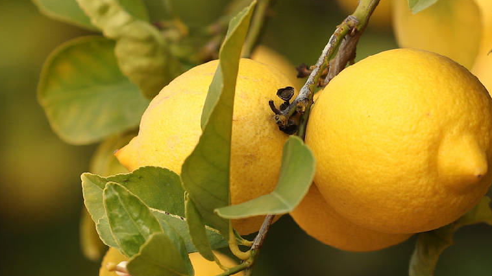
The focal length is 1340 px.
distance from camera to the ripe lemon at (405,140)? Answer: about 41.3cm
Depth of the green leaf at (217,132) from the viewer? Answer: about 40.1cm
